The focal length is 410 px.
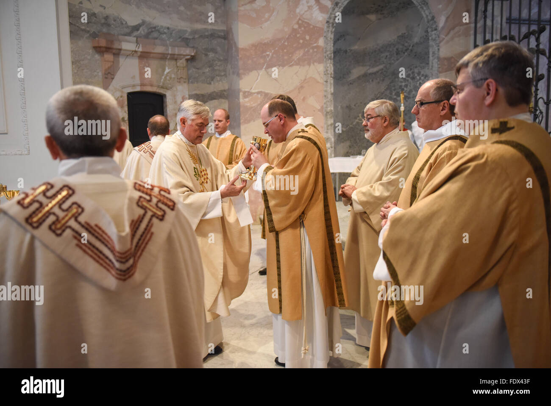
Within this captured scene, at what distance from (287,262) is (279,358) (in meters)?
0.82

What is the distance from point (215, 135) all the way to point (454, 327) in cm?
517

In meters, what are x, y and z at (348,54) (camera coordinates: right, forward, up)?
(1.74, 9.76, 3.53)

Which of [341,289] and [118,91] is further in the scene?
[118,91]

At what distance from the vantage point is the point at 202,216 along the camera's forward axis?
10.7 feet

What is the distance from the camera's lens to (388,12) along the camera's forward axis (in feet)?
30.7

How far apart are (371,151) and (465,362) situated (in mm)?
2448

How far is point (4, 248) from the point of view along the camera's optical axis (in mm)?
1171

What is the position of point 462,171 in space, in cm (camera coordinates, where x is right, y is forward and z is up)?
(71, 156, 12)

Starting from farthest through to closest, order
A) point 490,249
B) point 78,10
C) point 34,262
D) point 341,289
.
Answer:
point 78,10 > point 341,289 > point 490,249 > point 34,262

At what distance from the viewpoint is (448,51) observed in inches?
304

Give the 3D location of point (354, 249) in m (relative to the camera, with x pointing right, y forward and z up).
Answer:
(0.72, 3.76, -0.43)

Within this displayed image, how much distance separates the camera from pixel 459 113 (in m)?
1.69

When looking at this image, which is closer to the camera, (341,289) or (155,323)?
(155,323)

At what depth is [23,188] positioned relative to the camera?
3568 mm

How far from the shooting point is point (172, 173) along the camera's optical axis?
3.21 m

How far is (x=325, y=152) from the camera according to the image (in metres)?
3.24

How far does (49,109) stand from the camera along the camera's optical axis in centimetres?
122

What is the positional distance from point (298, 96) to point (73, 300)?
726cm

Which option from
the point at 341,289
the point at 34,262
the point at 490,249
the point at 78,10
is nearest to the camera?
the point at 34,262

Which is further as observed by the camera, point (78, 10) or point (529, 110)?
point (78, 10)

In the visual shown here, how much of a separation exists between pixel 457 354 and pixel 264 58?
24.4 ft

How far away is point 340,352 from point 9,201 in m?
2.71
